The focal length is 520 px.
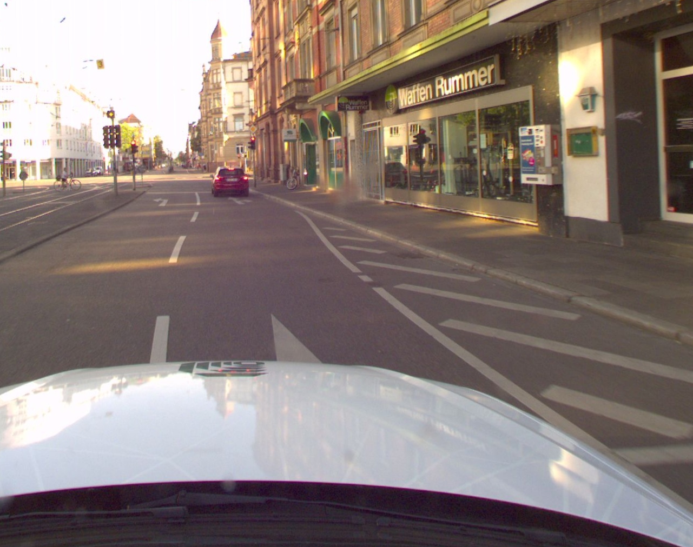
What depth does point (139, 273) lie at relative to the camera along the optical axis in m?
7.17

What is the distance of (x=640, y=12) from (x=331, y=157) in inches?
654

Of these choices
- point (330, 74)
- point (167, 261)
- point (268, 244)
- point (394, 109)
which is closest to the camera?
point (167, 261)

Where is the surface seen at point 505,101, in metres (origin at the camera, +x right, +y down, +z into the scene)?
(3.05, -3.40, 11.06)

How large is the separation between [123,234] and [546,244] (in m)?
8.23

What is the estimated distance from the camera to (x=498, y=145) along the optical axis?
13.0 metres

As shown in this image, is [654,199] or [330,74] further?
[330,74]

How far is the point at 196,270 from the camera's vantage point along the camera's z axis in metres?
7.54

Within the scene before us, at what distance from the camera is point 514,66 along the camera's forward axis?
10.6 m

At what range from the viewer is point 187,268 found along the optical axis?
7.65 m

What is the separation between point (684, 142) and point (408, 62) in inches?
206

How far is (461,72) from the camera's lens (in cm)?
1189

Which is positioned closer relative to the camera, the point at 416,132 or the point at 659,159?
the point at 659,159

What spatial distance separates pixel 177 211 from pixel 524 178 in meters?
10.8

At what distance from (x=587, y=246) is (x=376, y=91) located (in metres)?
9.58

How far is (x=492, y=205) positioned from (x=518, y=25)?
12.4ft

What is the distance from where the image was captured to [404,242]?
10.3 m

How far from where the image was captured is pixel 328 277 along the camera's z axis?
733 centimetres

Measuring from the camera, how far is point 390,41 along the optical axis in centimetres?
1611

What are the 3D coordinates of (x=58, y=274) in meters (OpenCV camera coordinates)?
(-4.03, 0.11, 6.85)

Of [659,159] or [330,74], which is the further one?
[330,74]

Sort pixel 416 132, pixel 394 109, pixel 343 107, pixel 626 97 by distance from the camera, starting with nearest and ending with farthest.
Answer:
pixel 626 97
pixel 394 109
pixel 343 107
pixel 416 132

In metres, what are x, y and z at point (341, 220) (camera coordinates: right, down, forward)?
(-0.22, -1.33, 13.75)
